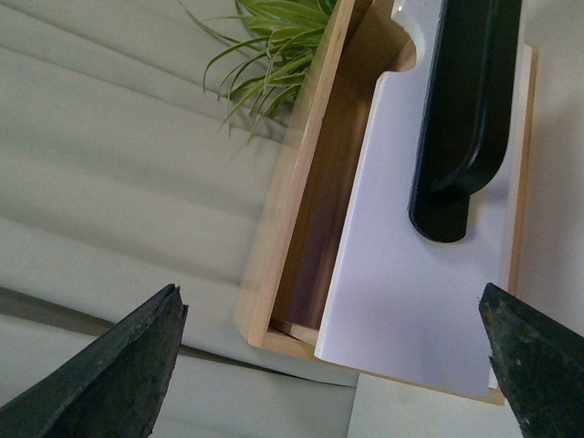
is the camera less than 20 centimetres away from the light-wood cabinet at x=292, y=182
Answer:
No.
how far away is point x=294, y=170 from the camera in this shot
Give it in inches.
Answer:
Around 10.8 inches.
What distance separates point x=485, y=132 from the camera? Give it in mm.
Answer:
Its depth is about 141 millimetres.
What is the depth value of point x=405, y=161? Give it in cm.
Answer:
Close to 17.5 centimetres.
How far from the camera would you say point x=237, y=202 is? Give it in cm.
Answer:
The depth is 53.6 centimetres.
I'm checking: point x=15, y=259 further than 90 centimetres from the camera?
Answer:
No.
